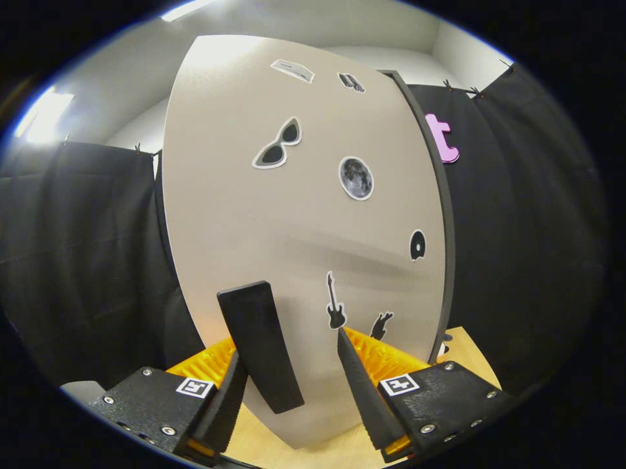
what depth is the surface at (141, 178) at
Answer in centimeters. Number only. 89.9
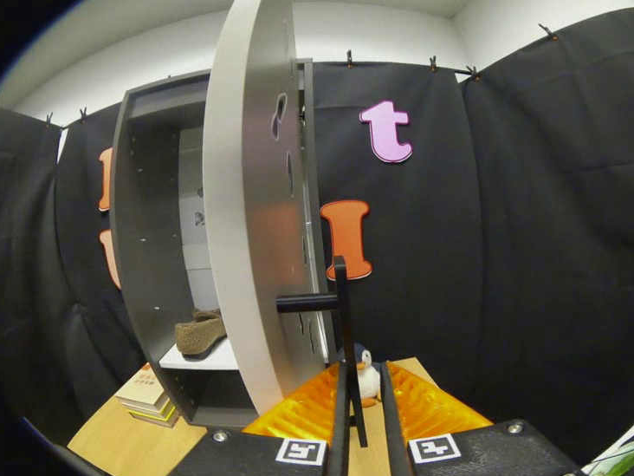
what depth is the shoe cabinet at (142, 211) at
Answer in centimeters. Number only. 50.2
